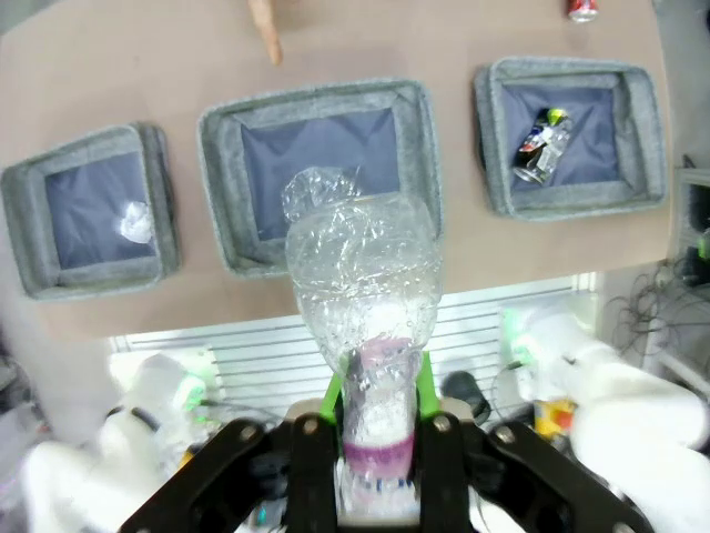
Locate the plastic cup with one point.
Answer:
[316,194]

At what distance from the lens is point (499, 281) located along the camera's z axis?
0.601 m

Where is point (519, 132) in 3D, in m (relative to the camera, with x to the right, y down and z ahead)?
(0.235, -0.206, 0.530)

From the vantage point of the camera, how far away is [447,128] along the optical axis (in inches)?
20.96

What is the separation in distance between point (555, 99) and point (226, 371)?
0.776 meters

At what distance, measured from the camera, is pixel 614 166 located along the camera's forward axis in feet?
1.799

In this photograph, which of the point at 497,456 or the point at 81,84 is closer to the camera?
the point at 497,456

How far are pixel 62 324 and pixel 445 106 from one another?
2.412ft

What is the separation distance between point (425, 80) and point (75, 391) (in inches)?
82.27

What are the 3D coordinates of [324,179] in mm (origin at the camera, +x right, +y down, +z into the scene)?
(-45, -126, 525)

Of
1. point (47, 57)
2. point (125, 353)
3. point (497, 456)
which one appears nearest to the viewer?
point (497, 456)

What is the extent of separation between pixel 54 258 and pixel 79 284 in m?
0.077

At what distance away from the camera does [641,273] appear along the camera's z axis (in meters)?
1.593

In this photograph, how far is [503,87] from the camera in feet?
1.670

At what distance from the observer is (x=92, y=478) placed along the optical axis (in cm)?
42.0

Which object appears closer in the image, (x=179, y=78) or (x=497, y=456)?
(x=497, y=456)

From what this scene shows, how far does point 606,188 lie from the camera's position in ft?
1.816

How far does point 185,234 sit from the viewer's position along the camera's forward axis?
552 millimetres
